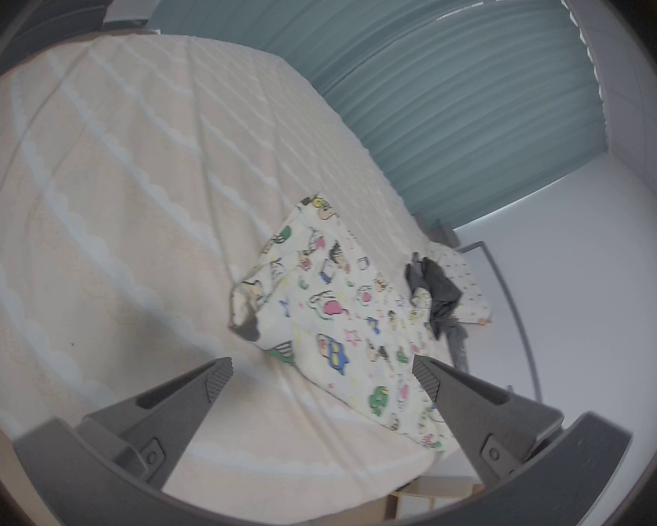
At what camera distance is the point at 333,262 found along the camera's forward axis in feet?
1.028

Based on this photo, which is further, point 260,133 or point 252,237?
point 260,133

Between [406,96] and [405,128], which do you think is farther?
[405,128]

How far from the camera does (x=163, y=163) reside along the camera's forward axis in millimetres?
143

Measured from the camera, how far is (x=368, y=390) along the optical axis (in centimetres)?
22.9

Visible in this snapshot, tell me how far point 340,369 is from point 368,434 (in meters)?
0.109

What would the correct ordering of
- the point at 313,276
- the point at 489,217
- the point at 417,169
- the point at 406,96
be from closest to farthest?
1. the point at 313,276
2. the point at 406,96
3. the point at 417,169
4. the point at 489,217

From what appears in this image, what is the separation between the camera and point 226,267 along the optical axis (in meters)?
0.161

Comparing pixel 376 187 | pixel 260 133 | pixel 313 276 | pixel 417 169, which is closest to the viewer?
pixel 313 276

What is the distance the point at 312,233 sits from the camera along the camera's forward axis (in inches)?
10.87

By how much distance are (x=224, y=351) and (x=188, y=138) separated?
0.786 ft

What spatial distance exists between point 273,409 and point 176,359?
0.090 m

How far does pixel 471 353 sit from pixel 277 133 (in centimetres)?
152.8

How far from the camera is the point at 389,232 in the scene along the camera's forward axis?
652mm

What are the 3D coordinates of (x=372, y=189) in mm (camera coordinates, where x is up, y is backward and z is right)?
(289, -722, 172)

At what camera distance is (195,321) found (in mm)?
126

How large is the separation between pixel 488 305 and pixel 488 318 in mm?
91

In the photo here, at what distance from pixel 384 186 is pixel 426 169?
730 millimetres

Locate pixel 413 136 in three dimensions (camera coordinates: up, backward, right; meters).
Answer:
(0.932, -1.205, 0.631)

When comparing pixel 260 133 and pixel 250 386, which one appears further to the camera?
pixel 260 133

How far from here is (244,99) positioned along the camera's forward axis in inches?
11.90

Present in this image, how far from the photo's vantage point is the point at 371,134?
4.076 ft

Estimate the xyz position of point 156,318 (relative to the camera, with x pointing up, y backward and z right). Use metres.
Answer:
(-0.039, -0.104, -0.122)
